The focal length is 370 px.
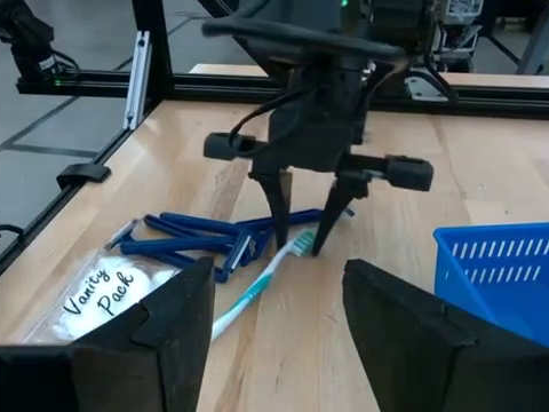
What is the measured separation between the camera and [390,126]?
534 millimetres

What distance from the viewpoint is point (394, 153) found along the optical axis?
47.5 cm

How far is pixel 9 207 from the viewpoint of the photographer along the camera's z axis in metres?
1.635

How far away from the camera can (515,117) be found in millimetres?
551

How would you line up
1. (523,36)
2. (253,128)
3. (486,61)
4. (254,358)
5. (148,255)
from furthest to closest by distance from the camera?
(523,36)
(486,61)
(253,128)
(148,255)
(254,358)

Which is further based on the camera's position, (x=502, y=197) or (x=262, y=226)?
(x=502, y=197)

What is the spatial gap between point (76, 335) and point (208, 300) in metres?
0.209

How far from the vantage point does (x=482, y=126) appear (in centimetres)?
53.4

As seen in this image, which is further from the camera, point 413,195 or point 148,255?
point 413,195

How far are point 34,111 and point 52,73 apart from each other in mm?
2316

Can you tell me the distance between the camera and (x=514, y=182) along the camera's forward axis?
42.8 cm

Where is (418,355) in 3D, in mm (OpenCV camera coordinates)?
(26, 28, 70)

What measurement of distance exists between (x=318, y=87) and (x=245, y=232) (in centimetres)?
14.6

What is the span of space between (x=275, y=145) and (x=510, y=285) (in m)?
0.220

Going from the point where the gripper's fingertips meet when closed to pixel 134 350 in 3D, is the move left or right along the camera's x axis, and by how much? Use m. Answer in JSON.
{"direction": "left", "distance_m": 0.022}

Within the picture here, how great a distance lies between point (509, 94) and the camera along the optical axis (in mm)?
579

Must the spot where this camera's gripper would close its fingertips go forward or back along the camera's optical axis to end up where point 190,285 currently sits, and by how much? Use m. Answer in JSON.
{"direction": "back", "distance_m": 0.028}

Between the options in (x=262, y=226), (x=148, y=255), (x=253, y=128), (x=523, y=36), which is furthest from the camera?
(x=523, y=36)

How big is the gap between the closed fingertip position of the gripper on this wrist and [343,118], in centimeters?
16.4

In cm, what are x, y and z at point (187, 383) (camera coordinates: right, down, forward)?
(-1.8, 3.6, 7.3)

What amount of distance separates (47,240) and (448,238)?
350mm

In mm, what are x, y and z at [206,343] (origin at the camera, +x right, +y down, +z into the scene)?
(-17, 34, 90)

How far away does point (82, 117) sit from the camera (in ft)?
7.954

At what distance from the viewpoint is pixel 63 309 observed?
0.258 metres

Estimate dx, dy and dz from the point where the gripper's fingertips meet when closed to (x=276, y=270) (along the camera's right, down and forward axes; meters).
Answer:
(0.000, 0.036, 0.209)

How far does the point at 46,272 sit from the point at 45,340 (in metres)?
0.072
